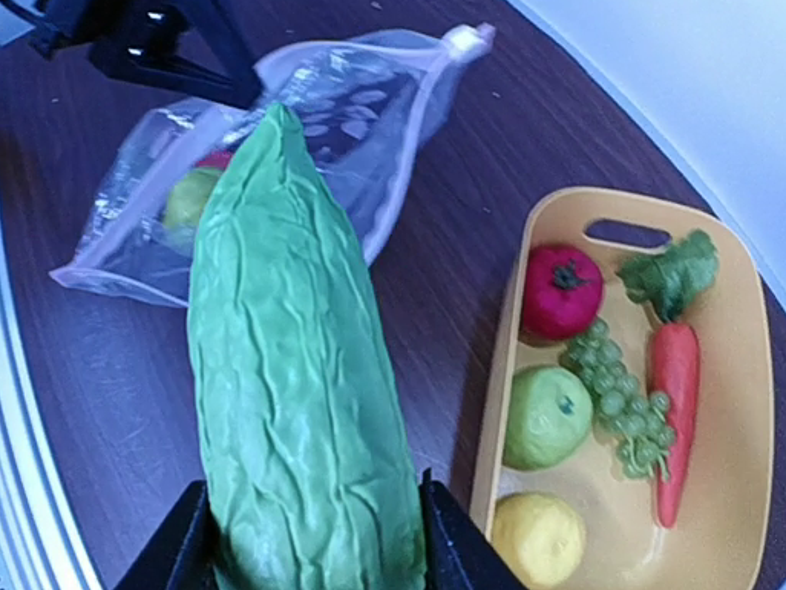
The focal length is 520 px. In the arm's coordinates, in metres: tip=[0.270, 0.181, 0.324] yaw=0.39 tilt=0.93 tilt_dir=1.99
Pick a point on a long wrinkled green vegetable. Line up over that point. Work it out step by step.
Long wrinkled green vegetable: at (294, 388)
Spot straight below the gripper: (325, 509)
Offset right in the picture ≈ -0.004 m
Offset up in the picture ≈ 0.020 m
Picture right, in the arm's axes = (cos(yaw), sin(yaw)) = (cos(0.39), sin(0.39)) = (0.925, 0.380)
Picture up, in the arm's axes = (-sin(yaw), cos(yaw)) = (-0.380, 0.925)
Move = offset right · picture right + offset up · picture up = -0.004 · (0.925, 0.380) + 0.020 · (-0.380, 0.925) = (-0.011, 0.017) m
Goal = tip + move = (0.270, 0.181) + (-0.011, 0.017) = (0.259, 0.198) m
Length of the move = √((-0.011)² + 0.017²) = 0.02025 m
Already lined up (within 0.02 m)? 0.02025 ≥ 0.02, so no
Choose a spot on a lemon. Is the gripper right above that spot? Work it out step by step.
Lemon: at (538, 538)
Spot straight below the gripper: (325, 509)
Offset right in the picture ≈ 0.127 m
Offset up in the picture ≈ -0.036 m
Picture right, in the arm's axes = (cos(yaw), sin(yaw)) = (cos(0.39), sin(0.39)) = (0.925, 0.380)
Picture up, in the arm's axes = (-sin(yaw), cos(yaw)) = (-0.380, 0.925)
Move = offset right · picture right + offset up · picture up = 0.127 · (0.925, 0.380) + (-0.036) · (-0.380, 0.925) = (0.131, 0.015) m
Goal = tip + move = (0.270, 0.181) + (0.131, 0.015) = (0.401, 0.196) m
Length of the move = √(0.131² + 0.015²) = 0.132 m
Lined up (within 0.02 m)? 0.132 ≥ 0.02, so no
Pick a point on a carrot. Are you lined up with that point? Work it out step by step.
Carrot: at (674, 411)
Spot straight below the gripper: (325, 509)
Offset right in the picture ≈ 0.272 m
Offset up in the picture ≈ 0.038 m
Picture right, in the arm's axes = (cos(yaw), sin(yaw)) = (cos(0.39), sin(0.39)) = (0.925, 0.380)
Picture up, in the arm's axes = (-sin(yaw), cos(yaw)) = (-0.380, 0.925)
Move = offset right · picture right + offset up · picture up = 0.272 · (0.925, 0.380) + 0.038 · (-0.380, 0.925) = (0.237, 0.139) m
Goal = tip + move = (0.270, 0.181) + (0.237, 0.139) = (0.507, 0.320) m
Length of the move = √(0.237² + 0.139²) = 0.275 m
Lined up (within 0.02 m)? 0.275 ≥ 0.02, so no
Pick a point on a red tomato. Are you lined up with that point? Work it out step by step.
Red tomato: at (561, 291)
Spot straight below the gripper: (325, 509)
Offset right in the picture ≈ 0.171 m
Offset up in the picture ≈ 0.140 m
Picture right, in the arm's axes = (cos(yaw), sin(yaw)) = (cos(0.39), sin(0.39)) = (0.925, 0.380)
Picture up, in the arm's axes = (-sin(yaw), cos(yaw)) = (-0.380, 0.925)
Move = offset right · picture right + offset up · picture up = 0.171 · (0.925, 0.380) + 0.140 · (-0.380, 0.925) = (0.105, 0.194) m
Goal = tip + move = (0.270, 0.181) + (0.105, 0.194) = (0.375, 0.375) m
Length of the move = √(0.105² + 0.194²) = 0.221 m
Lined up (within 0.02 m)? 0.221 ≥ 0.02, so no
